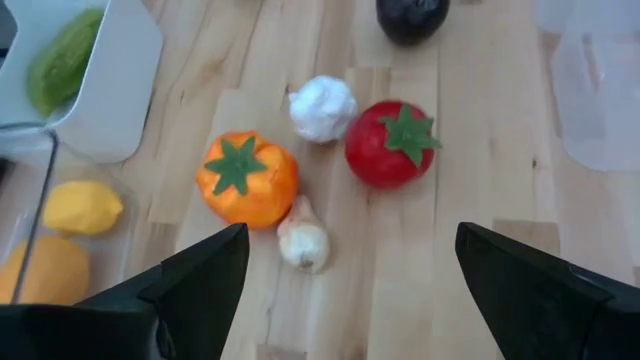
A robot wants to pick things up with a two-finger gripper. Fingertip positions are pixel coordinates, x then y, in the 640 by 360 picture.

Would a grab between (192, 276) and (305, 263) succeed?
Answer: No

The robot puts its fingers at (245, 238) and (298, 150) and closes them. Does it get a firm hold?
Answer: Yes

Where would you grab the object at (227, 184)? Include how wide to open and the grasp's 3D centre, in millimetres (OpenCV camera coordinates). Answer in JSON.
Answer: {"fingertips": [[224, 234], [294, 145]], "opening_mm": 89, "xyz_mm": [-50, 4, 258]}

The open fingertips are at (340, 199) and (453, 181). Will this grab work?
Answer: No

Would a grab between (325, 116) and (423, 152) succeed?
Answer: No

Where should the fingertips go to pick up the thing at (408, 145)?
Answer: [[332, 148], [451, 151]]

